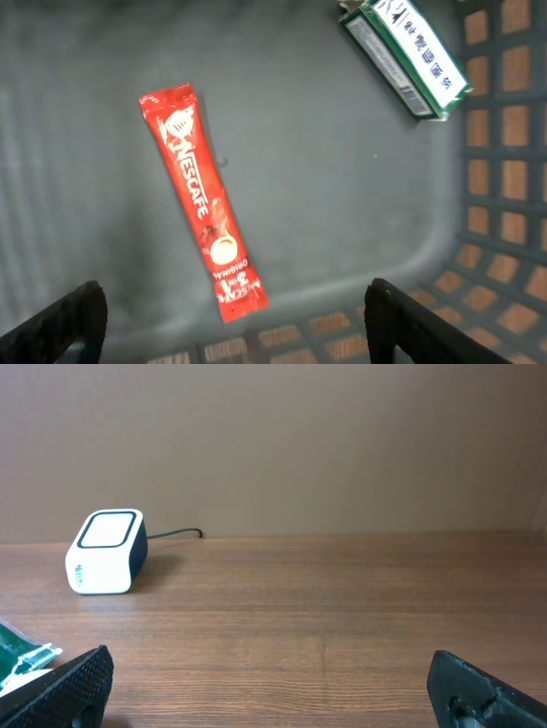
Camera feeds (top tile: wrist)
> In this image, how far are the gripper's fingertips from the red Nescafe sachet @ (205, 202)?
12.0 cm.
